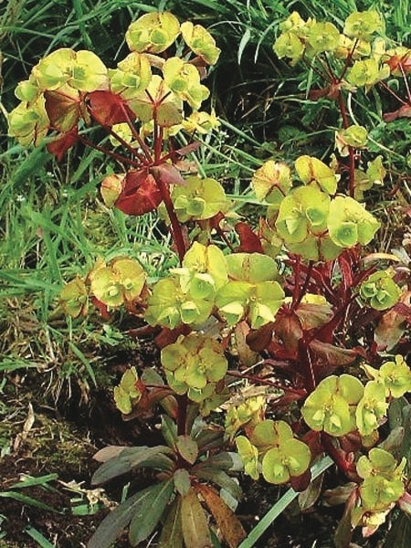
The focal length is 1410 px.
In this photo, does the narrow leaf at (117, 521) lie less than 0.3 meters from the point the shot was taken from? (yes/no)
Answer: no
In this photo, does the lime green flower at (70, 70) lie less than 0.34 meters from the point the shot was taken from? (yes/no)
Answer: no
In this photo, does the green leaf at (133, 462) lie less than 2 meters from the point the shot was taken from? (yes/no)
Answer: yes
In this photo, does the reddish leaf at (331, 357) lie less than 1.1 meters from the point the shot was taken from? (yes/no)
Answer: yes
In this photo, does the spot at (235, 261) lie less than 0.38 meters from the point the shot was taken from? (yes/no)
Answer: no
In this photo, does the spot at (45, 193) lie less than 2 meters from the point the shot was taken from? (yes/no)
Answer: yes
